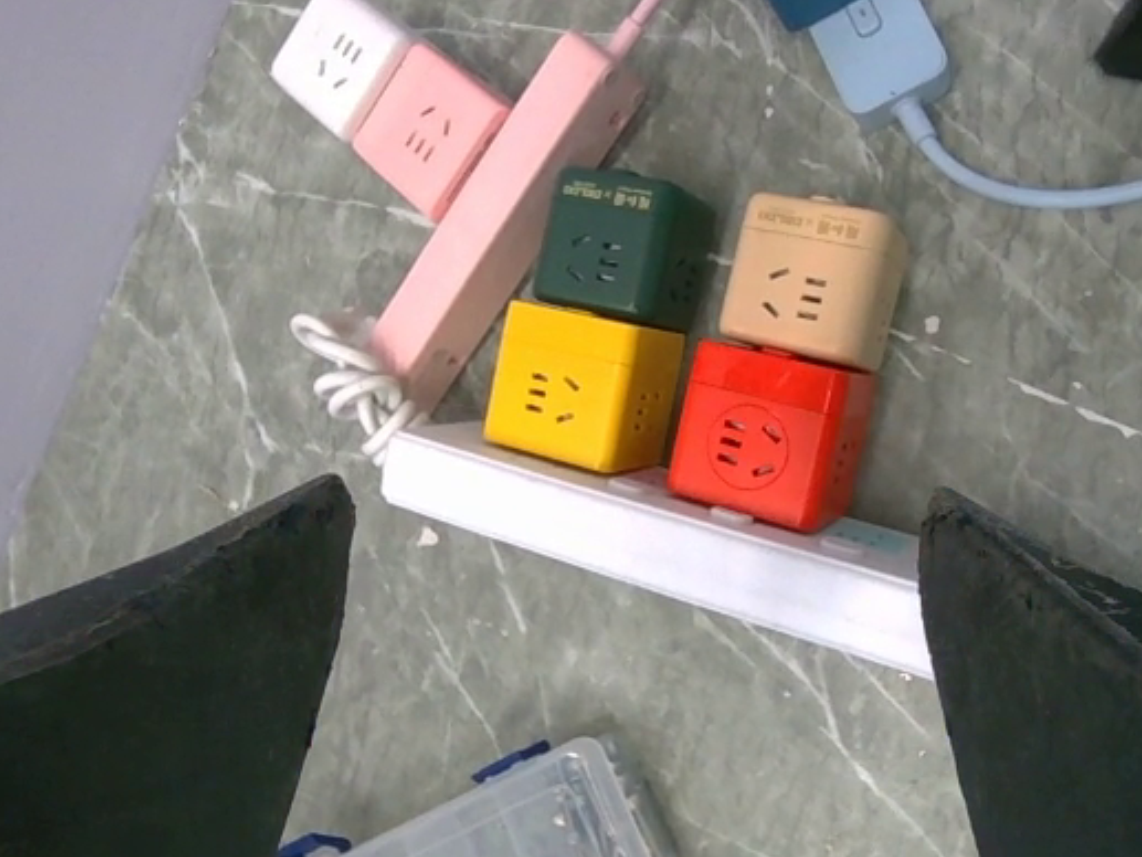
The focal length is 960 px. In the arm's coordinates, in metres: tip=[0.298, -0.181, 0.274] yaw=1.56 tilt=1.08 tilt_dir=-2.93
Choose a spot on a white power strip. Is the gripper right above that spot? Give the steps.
White power strip: pixel (822, 586)
Going straight down, the gripper lands at: (896, 524)
Offset right in the picture ~ -0.012 m
Offset up in the picture ~ -0.021 m
Picture right, in the arm's axes = (cos(yaw), sin(yaw)) = (cos(1.56), sin(1.56)) = (0.011, 1.000)
Picture up, in the arm's axes = (-sin(yaw), cos(yaw)) = (-1.000, 0.011)
Move = offset right * picture right + offset up * picture up = -0.012 * (0.011, 1.000) + (-0.021) * (-1.000, 0.011) = (0.021, -0.012) m
Target = tip + move = (0.298, -0.181) + (0.021, -0.012) = (0.319, -0.193) m
Distance to move = sqrt(0.021**2 + (-0.012)**2) = 0.024 m
Lined up (within 0.02 m)? 0.024 >= 0.02, so no
